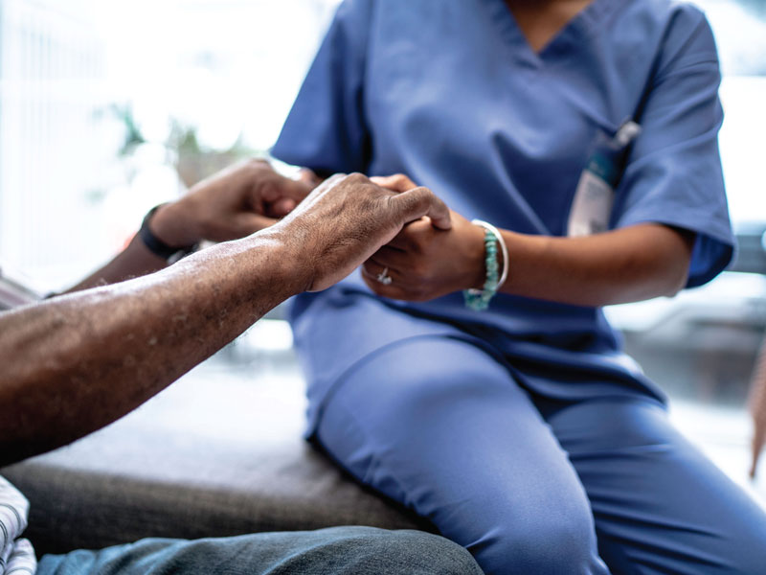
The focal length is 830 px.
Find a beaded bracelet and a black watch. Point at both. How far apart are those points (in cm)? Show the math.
Beaded bracelet: pixel (491, 269), depth ≈ 74.1 cm
Black watch: pixel (161, 244), depth ≈ 81.7 cm
Difference across the image ≈ 31.7 cm
Depth difference = 81.7 - 74.1 = 7.6 cm
Straight-line distance = √(difference across the image² + depth difference²) = √(31.7² + 7.6²) = 32.6 cm
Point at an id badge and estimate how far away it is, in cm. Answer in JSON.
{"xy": [600, 182], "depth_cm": 86.1}
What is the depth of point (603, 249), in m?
0.78
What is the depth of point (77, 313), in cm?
51.0
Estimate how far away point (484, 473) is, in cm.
66.6
